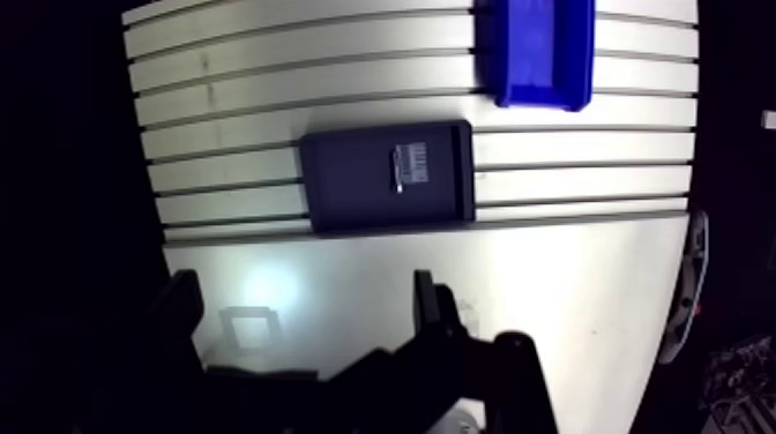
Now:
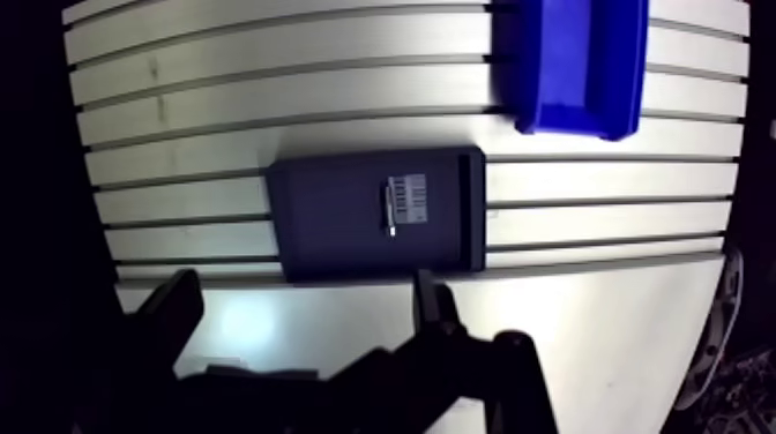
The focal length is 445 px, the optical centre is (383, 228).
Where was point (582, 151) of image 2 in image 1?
[555, 123]
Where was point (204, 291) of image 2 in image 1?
[243, 246]
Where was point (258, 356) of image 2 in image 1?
[287, 306]
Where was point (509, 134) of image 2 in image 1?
[492, 110]
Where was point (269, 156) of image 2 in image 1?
[300, 131]
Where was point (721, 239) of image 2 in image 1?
[685, 199]
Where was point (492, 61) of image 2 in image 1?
[476, 53]
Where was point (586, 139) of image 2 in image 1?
[555, 112]
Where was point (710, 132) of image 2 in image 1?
[667, 105]
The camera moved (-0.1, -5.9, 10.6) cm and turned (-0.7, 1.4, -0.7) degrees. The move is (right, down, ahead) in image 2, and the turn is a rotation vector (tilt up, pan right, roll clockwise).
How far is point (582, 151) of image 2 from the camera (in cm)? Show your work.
In image 1: (555, 123)
Lens distortion: too large to triangulate
Estimated depth: about 42.4 cm
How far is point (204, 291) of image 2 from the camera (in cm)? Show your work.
In image 1: (243, 246)
Lens distortion: too large to triangulate
Estimated depth: about 48.5 cm
